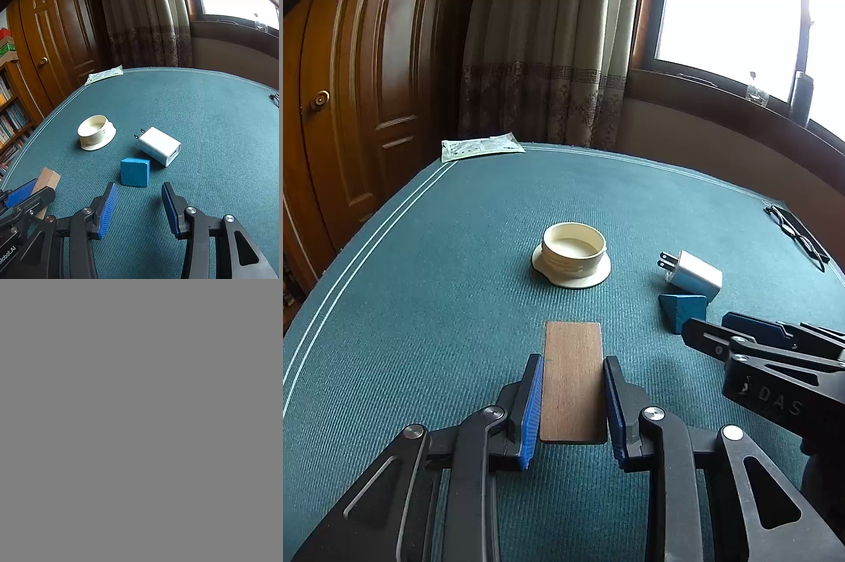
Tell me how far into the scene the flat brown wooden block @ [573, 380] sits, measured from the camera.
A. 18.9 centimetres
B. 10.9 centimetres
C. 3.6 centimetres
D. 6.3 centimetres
B
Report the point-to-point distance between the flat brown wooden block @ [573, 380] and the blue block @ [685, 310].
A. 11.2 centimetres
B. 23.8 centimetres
A
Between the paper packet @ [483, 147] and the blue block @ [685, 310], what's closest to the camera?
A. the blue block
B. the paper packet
A
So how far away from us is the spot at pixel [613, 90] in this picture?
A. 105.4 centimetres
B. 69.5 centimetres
B
